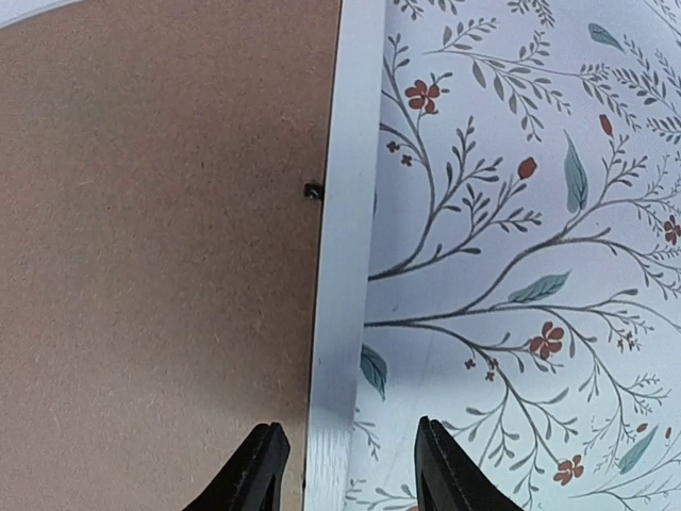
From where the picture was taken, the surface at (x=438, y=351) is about 0.126 metres away.
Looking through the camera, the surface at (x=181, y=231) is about 0.112 metres away.
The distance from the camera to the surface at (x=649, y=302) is 0.127 metres.
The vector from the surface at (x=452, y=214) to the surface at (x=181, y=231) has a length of 0.093 metres.
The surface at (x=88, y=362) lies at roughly 0.114 metres from the camera.
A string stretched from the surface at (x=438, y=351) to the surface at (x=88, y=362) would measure 0.135 metres.
